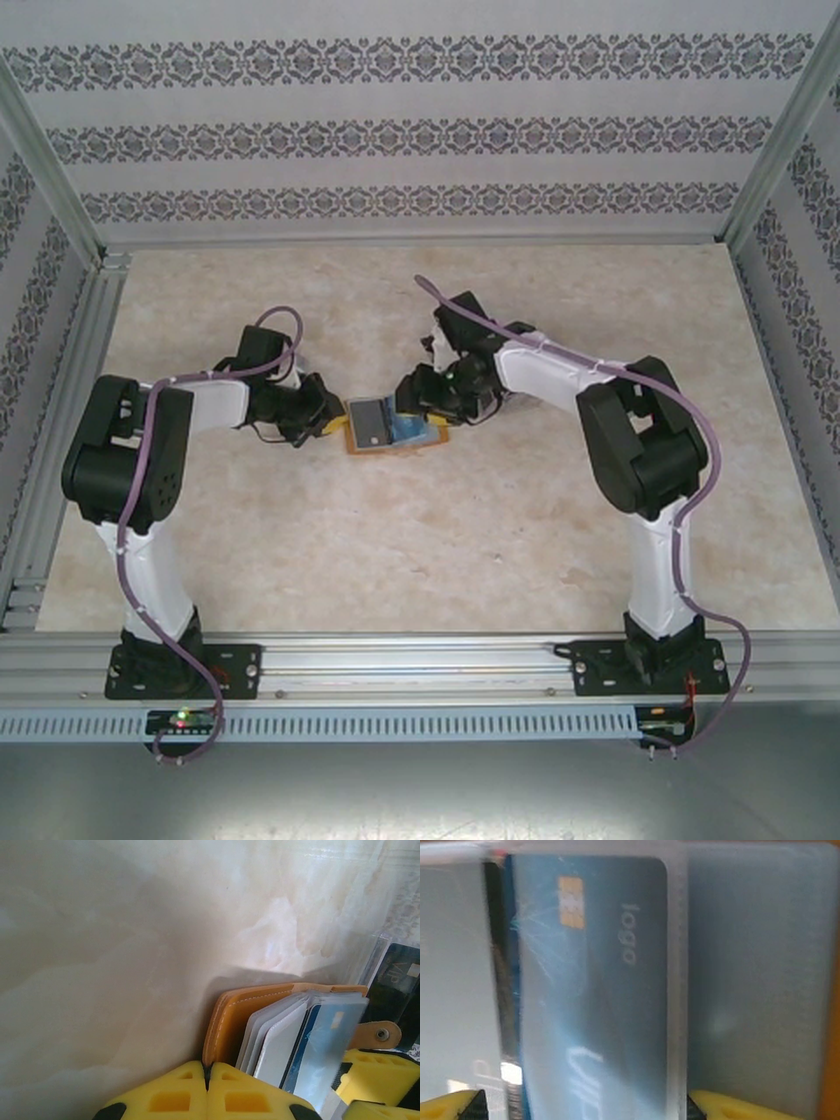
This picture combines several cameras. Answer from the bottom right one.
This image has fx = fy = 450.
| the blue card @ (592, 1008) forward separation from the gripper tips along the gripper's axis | 16 mm |
